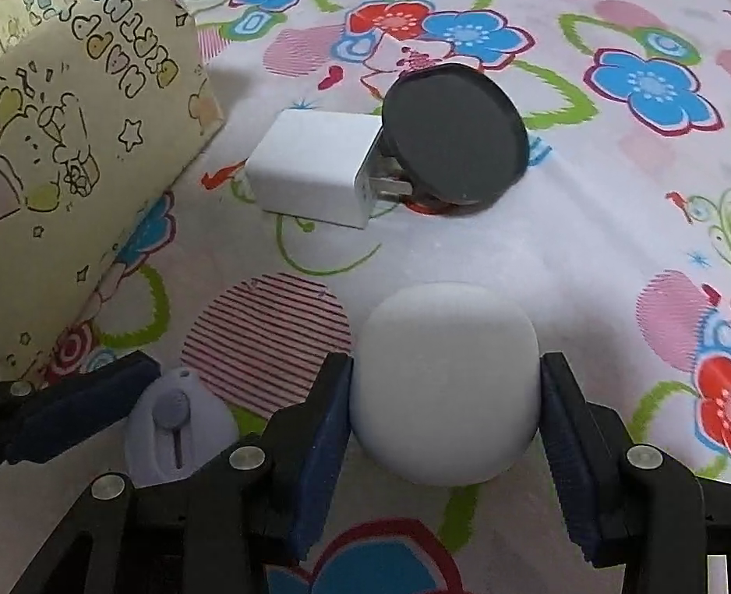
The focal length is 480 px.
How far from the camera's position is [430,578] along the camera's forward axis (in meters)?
0.113

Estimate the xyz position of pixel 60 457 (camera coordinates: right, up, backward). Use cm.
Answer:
(-11.2, -6.0, -14.1)

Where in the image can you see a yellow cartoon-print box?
(35, 146)

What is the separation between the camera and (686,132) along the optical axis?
0.190 metres

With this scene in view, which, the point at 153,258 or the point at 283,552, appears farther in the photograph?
the point at 153,258

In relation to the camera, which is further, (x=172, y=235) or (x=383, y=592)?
(x=172, y=235)

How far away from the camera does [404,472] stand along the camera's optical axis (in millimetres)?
107

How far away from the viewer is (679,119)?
0.196 m

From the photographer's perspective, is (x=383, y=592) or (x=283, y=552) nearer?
(x=283, y=552)

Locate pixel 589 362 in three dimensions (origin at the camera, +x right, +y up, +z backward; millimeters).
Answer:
(70, -22, -139)

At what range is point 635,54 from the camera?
23.1 cm

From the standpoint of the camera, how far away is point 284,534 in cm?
7.2

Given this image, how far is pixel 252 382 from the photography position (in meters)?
0.151

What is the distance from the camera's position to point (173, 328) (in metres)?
0.165

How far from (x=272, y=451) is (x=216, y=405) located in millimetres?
59

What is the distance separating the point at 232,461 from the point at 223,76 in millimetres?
243

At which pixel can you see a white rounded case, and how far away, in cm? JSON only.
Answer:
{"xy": [444, 380], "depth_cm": 11.0}

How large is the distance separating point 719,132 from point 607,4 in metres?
0.159

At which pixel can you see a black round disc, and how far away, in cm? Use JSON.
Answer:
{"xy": [457, 136], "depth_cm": 16.4}

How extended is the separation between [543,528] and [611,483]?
0.058m

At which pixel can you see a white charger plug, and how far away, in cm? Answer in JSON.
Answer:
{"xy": [316, 171], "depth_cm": 16.4}
